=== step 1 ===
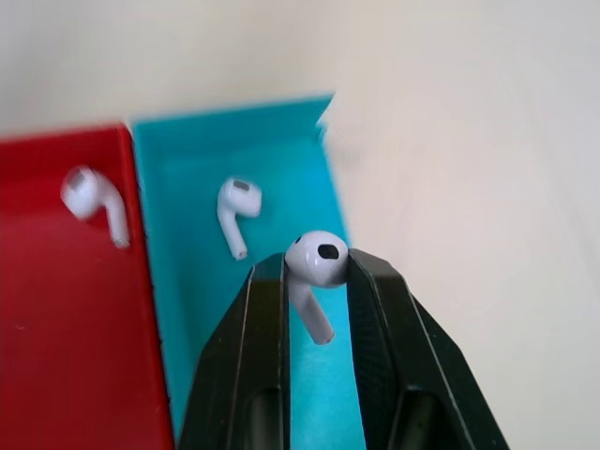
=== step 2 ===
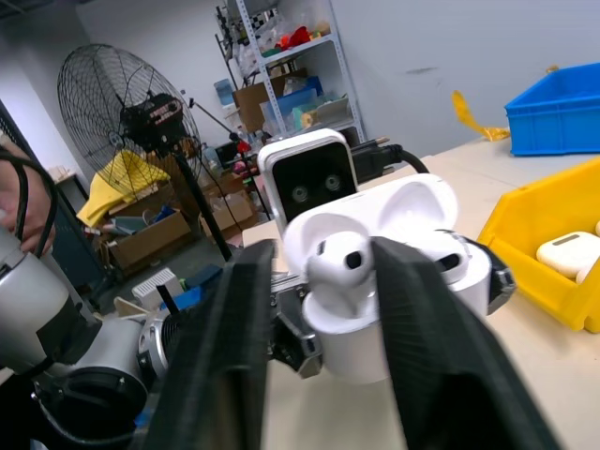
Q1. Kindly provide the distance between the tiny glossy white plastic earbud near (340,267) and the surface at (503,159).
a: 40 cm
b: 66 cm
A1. b

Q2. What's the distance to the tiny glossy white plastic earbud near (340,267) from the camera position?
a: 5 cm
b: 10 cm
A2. b

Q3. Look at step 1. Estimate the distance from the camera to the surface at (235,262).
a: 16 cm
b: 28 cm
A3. a

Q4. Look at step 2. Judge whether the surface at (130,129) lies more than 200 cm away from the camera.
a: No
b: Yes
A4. a

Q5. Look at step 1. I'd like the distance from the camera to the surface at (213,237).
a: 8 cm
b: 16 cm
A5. b

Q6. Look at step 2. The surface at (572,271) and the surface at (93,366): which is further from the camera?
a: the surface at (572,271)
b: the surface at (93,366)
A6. a

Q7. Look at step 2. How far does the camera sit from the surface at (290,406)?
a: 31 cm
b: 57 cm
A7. a

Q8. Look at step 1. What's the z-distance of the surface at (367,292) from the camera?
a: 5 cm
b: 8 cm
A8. b

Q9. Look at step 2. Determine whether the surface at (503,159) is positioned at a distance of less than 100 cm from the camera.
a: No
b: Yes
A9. b

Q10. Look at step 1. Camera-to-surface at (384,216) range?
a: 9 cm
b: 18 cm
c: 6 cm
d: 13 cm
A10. b

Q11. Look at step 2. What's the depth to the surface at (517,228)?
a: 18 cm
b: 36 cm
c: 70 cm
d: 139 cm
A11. b

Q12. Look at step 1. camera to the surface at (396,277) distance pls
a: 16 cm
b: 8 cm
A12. b

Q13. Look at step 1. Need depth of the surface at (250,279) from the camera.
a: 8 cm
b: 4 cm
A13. a

